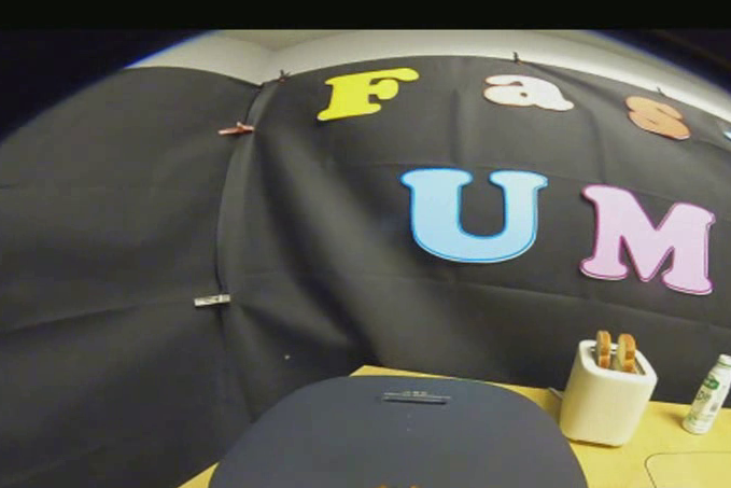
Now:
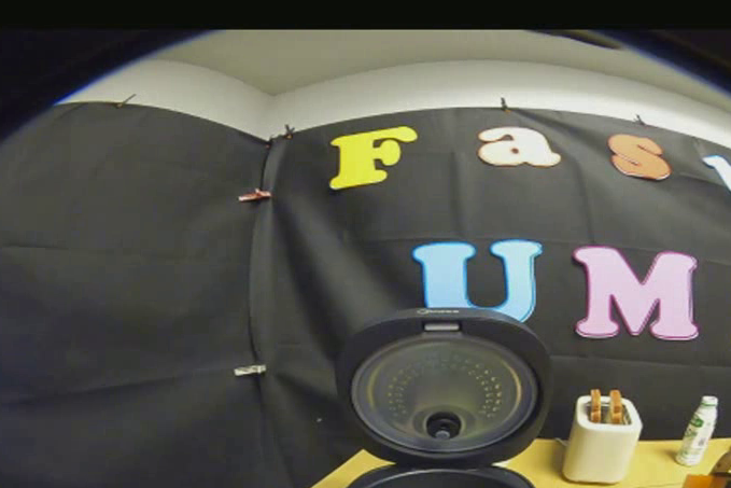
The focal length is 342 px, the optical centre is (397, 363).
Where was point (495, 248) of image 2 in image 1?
[495, 177]
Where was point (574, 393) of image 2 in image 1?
[574, 338]
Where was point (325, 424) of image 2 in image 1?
[294, 362]
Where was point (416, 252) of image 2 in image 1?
[405, 177]
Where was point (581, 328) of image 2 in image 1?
[587, 266]
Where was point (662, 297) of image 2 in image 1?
[677, 246]
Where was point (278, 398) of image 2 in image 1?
[242, 330]
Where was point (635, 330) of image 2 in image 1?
[646, 276]
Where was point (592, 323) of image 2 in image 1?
[599, 263]
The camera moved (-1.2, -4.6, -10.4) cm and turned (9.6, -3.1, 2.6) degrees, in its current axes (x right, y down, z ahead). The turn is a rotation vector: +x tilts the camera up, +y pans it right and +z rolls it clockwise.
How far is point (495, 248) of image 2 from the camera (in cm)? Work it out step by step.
Same point in image 1: (495, 177)
Lens distortion: too large to triangulate
Depth by eye ≈ 83.6 cm
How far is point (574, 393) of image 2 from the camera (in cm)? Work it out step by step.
Same point in image 1: (574, 338)
Lens distortion: too large to triangulate
Depth by eye ≈ 82.6 cm
